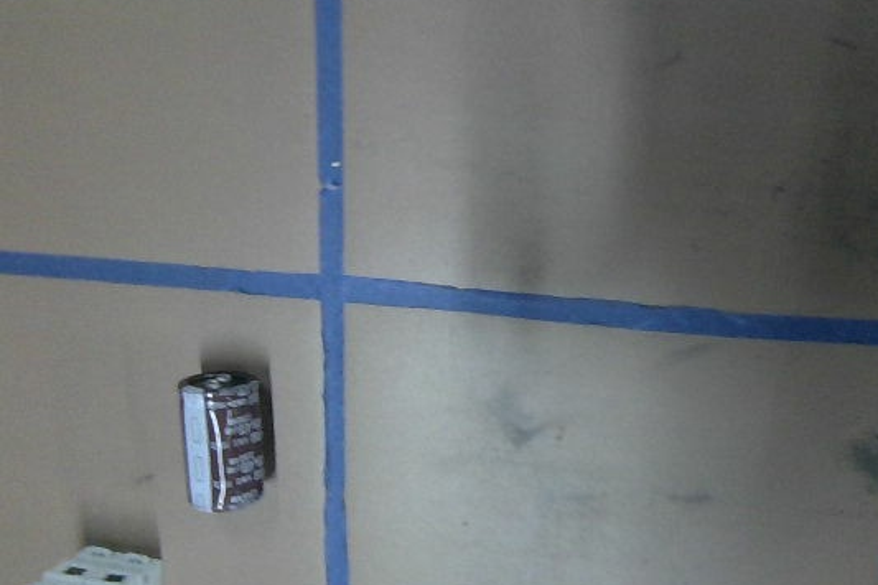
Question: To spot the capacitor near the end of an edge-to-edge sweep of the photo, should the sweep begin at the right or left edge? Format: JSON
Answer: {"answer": "right"}

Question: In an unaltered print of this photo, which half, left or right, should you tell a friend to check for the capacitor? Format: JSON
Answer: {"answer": "left"}

